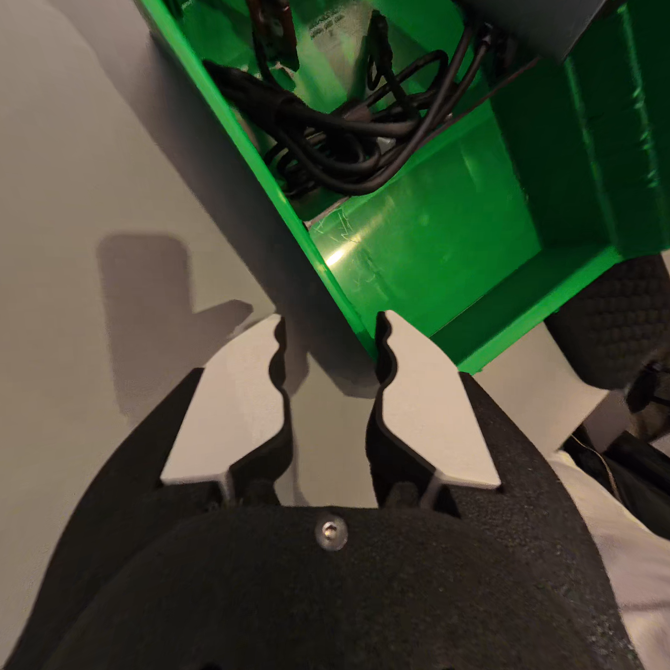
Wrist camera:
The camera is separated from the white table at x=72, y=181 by 16 cm.
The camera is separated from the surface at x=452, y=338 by 22 cm.
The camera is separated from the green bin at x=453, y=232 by 22 cm.
